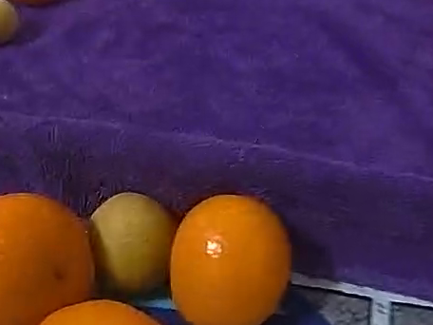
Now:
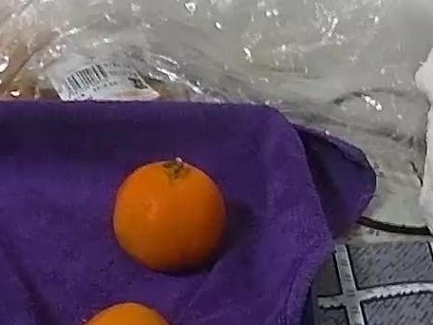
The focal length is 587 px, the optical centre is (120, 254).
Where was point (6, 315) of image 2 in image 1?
[380, 81]
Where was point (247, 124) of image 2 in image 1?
out of view
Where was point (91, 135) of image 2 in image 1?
out of view
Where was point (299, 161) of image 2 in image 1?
out of view
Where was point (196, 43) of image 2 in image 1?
out of view
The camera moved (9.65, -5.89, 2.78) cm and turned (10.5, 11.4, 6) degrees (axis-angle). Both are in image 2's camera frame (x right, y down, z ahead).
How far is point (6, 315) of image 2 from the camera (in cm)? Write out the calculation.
Same point in image 1: (380, 81)
Lens distortion: too large to triangulate
Depth ≈ 21.2 cm
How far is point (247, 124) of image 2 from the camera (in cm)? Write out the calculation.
Same point in image 1: out of view, so can't triangulate
Depth ≈ 25.6 cm
